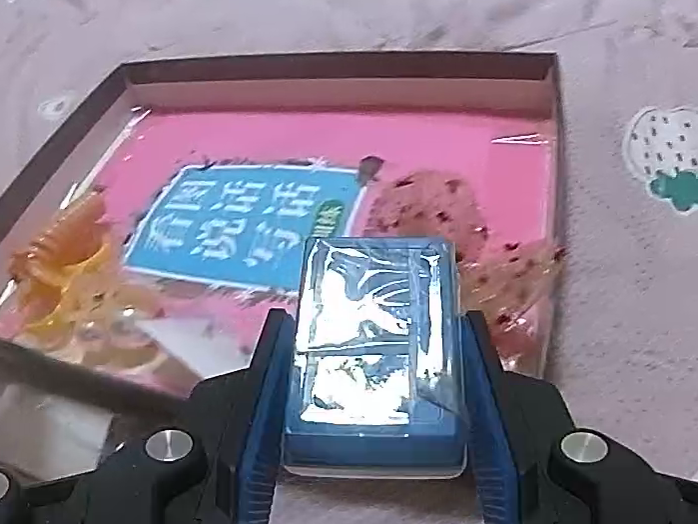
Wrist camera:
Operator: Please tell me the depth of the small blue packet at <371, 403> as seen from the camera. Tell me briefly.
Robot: 95 millimetres.
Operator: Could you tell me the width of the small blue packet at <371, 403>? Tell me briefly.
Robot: It measures about 28 millimetres.
